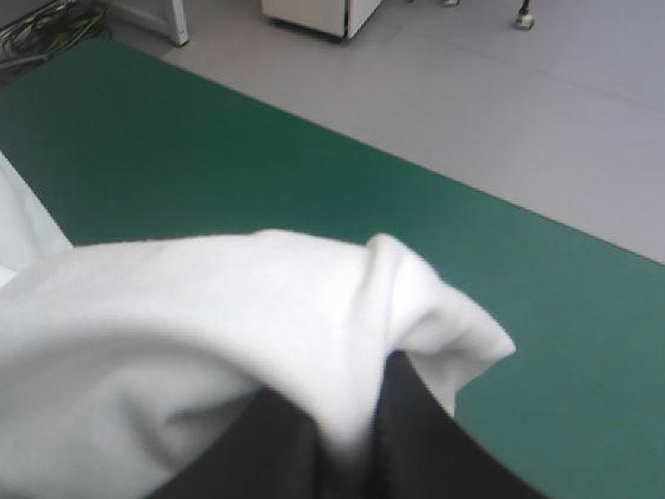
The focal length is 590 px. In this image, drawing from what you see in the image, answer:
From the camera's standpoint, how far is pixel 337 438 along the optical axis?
0.321ft

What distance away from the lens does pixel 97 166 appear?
78.4 cm

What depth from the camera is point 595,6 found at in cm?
257.9

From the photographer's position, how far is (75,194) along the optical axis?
749 mm

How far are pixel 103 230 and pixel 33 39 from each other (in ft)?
6.005

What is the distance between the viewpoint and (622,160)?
191.6 cm

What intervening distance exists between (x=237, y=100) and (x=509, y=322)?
514 mm

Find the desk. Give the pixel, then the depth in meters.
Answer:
(256,161), 0.805 meters

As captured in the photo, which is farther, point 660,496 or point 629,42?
point 629,42

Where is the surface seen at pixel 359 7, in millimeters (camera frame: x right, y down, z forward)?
(107, -971, 2319)

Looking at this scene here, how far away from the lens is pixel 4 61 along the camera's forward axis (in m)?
2.058

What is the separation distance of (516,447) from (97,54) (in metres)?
0.840

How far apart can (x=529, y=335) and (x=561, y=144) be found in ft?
4.910

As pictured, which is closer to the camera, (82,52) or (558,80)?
(82,52)

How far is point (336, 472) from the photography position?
0.104 meters

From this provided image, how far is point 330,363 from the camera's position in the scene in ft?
0.342

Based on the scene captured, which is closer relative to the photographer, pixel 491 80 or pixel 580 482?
pixel 580 482

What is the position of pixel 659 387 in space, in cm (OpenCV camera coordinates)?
(33.3, 14.0, 61.1)
